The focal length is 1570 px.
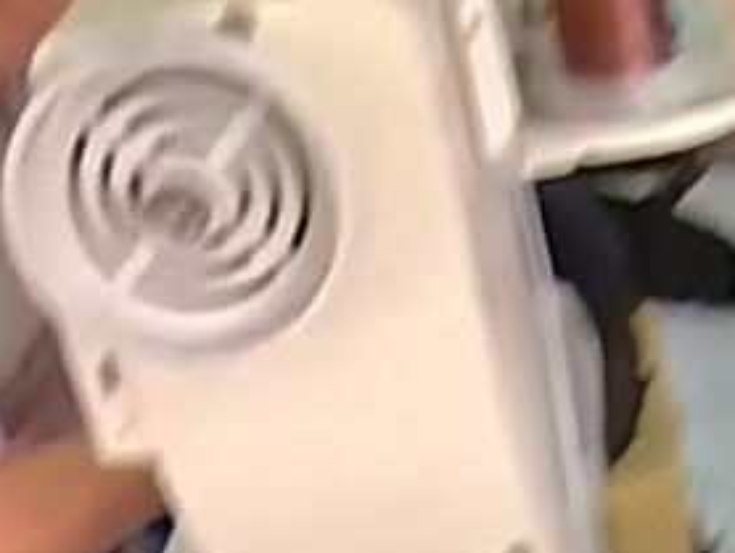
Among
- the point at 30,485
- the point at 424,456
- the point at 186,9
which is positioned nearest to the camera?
the point at 186,9

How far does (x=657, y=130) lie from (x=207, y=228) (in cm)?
17.7

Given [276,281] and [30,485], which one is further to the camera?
[30,485]

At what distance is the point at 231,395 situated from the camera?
55.1 centimetres

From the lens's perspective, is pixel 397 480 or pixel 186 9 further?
pixel 397 480

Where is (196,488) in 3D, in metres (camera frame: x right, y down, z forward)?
(-0.062, 0.078, 0.587)

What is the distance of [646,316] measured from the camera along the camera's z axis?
3.793ft

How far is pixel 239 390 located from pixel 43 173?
0.097m

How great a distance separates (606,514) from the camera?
92.3 centimetres

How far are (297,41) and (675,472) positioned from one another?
20.57 inches

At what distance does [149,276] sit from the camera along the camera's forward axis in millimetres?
535

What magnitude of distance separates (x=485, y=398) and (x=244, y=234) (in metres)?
0.113

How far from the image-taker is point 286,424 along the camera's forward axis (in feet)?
1.849

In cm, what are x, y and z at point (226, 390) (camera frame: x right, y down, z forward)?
(-4.8, 3.9, 54.9)

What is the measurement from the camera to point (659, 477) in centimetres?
95.4

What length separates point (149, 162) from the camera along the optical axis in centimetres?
51.8

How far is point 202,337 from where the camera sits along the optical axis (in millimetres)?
531

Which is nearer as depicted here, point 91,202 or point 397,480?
point 91,202

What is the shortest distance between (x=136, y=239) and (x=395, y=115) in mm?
100

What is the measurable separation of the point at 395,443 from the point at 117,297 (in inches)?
4.42

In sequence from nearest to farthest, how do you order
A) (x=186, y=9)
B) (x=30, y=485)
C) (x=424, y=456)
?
(x=186, y=9), (x=424, y=456), (x=30, y=485)

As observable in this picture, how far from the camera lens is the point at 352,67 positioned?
544 millimetres

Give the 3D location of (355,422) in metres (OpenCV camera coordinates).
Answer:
(-0.004, 0.052, 0.565)
